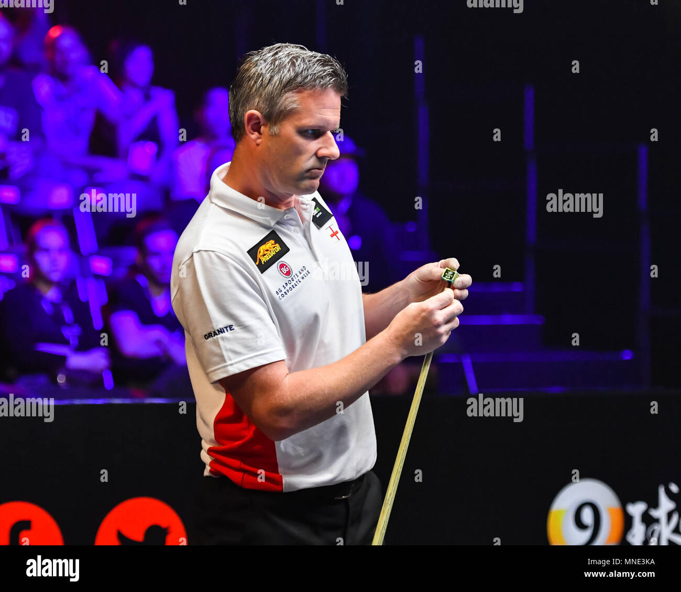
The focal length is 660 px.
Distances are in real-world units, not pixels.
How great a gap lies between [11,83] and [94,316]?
105 centimetres

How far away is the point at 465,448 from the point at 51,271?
2.00 metres

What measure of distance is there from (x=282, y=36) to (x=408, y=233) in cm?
102

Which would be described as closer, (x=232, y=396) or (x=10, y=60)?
(x=232, y=396)

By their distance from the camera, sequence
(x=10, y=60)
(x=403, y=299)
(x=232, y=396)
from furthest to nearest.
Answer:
(x=10, y=60) → (x=403, y=299) → (x=232, y=396)

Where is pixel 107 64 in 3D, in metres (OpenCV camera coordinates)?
(-1.00, -0.99, 2.84)

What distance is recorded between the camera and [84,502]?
2.86 m

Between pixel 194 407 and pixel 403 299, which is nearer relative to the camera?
pixel 403 299

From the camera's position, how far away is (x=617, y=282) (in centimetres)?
311

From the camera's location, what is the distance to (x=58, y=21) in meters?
2.82

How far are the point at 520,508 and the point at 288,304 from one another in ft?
6.57

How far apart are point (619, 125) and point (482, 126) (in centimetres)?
64

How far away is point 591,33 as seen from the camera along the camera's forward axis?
3.00 metres

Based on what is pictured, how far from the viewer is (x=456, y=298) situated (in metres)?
1.79

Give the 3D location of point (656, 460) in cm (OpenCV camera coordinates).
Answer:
(145, 76, 305)

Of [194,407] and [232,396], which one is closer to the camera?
[232,396]

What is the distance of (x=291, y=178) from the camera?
1.56 metres

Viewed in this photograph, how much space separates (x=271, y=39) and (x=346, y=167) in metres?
0.64

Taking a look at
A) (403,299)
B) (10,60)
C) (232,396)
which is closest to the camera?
(232,396)

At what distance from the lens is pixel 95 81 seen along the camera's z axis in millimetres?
2855

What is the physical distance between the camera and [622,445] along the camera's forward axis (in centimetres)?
303

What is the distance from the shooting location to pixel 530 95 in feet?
9.87

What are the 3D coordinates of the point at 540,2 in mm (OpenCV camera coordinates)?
(897, -1315, 2973)
